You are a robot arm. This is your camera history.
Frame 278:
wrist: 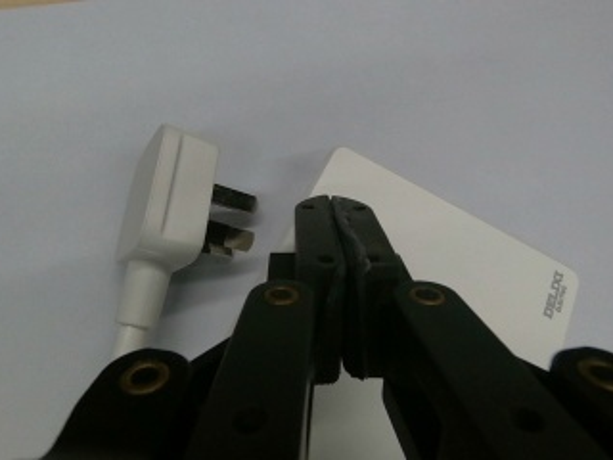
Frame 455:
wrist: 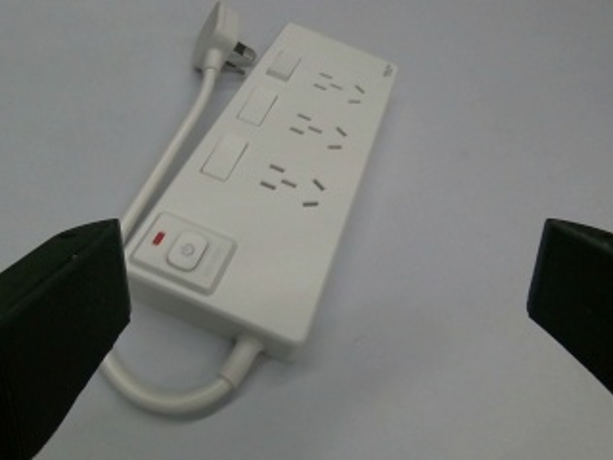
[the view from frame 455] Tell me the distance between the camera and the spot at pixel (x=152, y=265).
The distance from the camera to the spot at pixel (x=152, y=265) comes out to 0.172 m.
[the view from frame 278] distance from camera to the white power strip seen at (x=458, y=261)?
The white power strip seen at (x=458, y=261) sits 0.120 m from the camera.
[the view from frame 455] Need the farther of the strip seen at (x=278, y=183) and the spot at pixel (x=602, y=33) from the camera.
Measured from the camera, the farther of the strip seen at (x=278, y=183) and the spot at pixel (x=602, y=33) is the spot at pixel (x=602, y=33).
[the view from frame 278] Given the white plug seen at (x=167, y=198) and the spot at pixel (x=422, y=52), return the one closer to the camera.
Looking at the white plug seen at (x=167, y=198) and the spot at pixel (x=422, y=52), what sits nearer the lens is the white plug seen at (x=167, y=198).
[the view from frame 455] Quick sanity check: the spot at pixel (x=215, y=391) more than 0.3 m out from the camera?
no
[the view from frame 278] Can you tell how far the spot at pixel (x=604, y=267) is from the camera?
The photo places the spot at pixel (x=604, y=267) at a depth of 0.154 m.
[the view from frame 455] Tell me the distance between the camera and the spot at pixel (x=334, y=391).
The depth at the spot at pixel (x=334, y=391) is 0.188 m.
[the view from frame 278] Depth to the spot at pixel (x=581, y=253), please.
From the lens, the spot at pixel (x=581, y=253) is about 0.155 m away.
